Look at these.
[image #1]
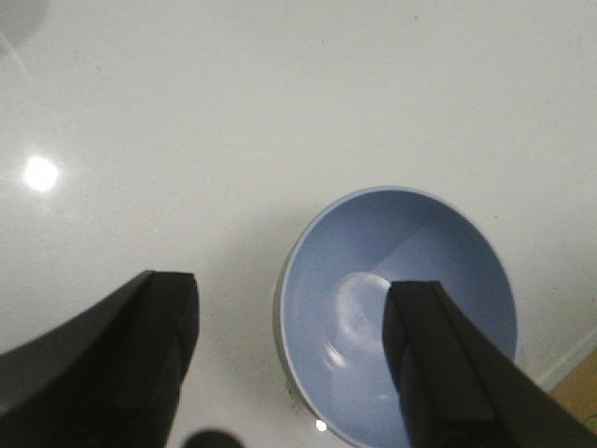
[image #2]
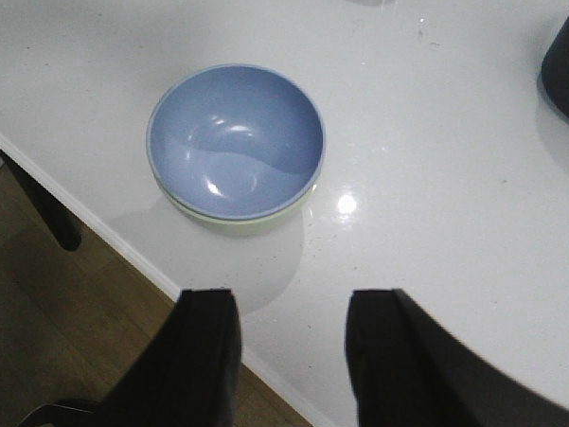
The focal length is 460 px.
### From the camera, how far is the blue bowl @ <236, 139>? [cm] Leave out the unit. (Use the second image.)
40.9

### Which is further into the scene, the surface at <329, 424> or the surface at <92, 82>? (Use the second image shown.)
surface at <92, 82>

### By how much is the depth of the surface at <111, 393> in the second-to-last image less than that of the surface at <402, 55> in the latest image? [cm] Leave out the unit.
43.8

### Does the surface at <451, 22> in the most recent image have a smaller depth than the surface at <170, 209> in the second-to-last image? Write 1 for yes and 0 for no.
0

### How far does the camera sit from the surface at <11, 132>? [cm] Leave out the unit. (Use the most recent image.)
43.5

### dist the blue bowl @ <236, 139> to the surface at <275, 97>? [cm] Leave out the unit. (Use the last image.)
5.4

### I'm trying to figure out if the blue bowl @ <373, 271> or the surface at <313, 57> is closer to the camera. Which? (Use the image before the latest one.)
blue bowl @ <373, 271>

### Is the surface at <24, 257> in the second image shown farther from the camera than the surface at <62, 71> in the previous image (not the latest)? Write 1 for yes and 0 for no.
1

